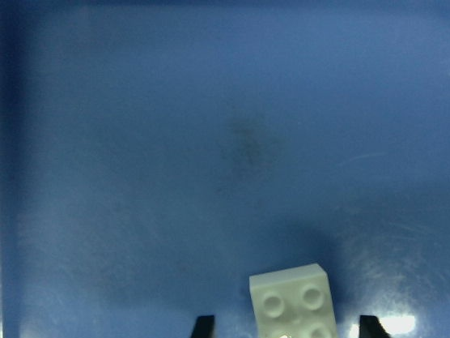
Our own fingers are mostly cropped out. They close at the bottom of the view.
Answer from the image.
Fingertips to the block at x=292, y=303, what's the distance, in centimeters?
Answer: 1.4 centimeters, roughly.
